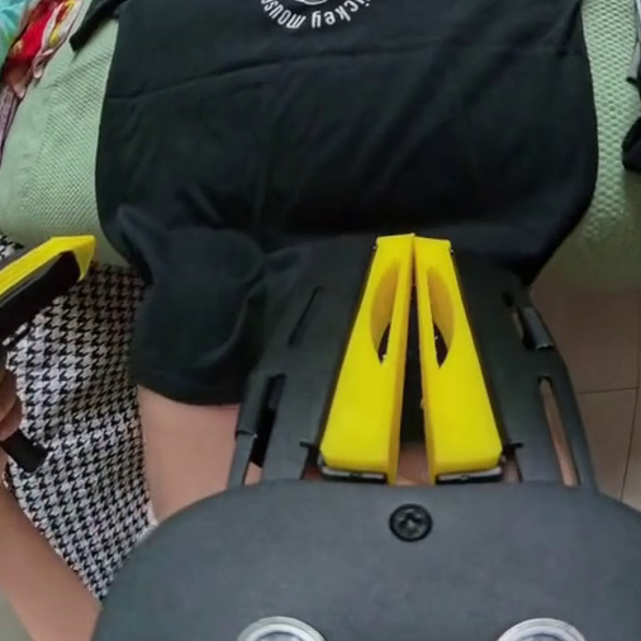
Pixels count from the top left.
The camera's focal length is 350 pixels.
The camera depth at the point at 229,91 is 0.354 metres.
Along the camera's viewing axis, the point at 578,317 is 0.710 metres out.
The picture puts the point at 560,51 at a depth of 0.210 metres.
